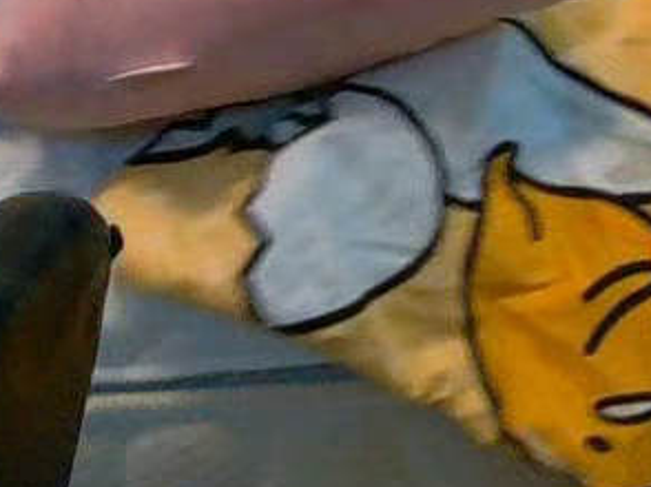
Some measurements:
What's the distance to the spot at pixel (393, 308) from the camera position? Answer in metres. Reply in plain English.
The distance between the lens and the spot at pixel (393, 308) is 0.404 m.
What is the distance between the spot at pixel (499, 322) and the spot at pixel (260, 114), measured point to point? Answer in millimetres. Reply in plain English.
From the spot at pixel (499, 322) to the spot at pixel (260, 114) it is 147 mm.
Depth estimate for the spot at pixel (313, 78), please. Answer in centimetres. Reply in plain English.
Relative to the camera, the spot at pixel (313, 78) sits at a depth of 40.7 cm.
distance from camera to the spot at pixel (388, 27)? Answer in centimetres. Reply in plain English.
The spot at pixel (388, 27) is at a depth of 38.1 cm.
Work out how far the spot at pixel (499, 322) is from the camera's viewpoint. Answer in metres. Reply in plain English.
In this image, the depth of the spot at pixel (499, 322) is roughly 0.411 m.
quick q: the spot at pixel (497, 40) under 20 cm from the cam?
No.
